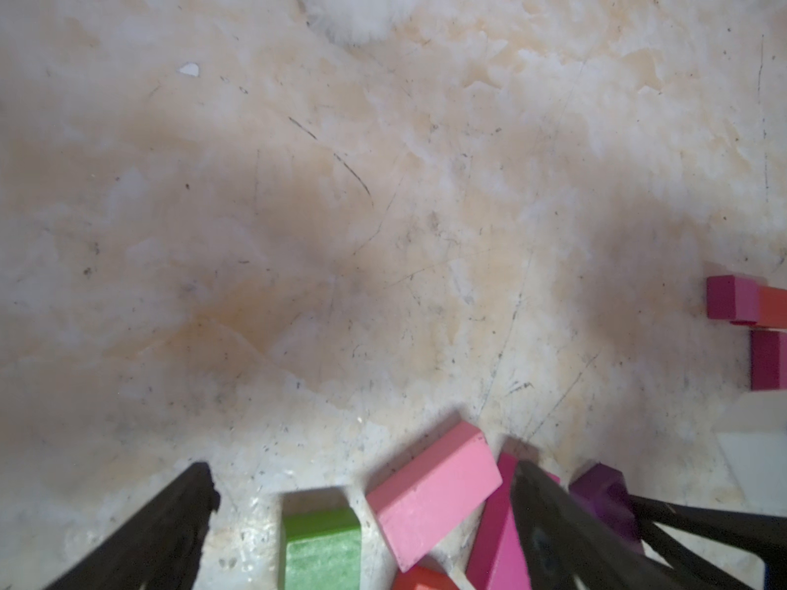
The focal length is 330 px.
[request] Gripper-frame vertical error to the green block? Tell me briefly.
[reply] Approximately 51 mm down.
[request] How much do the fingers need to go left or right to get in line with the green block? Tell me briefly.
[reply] Probably 14 mm to the left.
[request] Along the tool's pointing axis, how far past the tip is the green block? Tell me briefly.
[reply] That'd be 10 mm.
